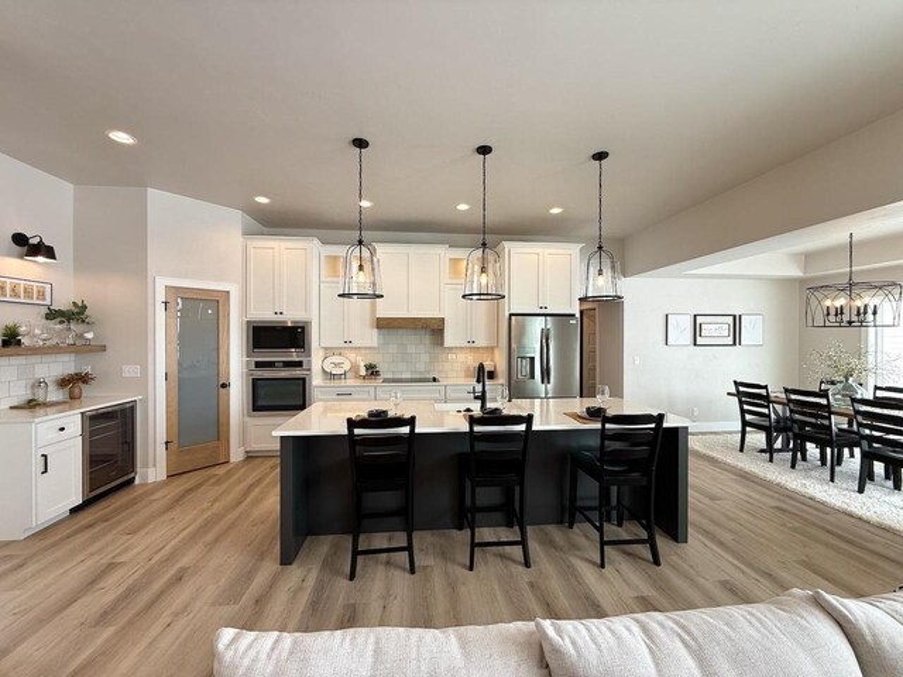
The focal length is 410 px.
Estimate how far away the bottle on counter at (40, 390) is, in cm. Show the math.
Edge pixels: (40, 376), (40, 404)
Physical span ≈ 25.2 cm
Span in the image = 404 - 376 = 28 px
Distance = focal length · physical span / span in the image = 410 · 25.2 / 28 = 369.0 cm
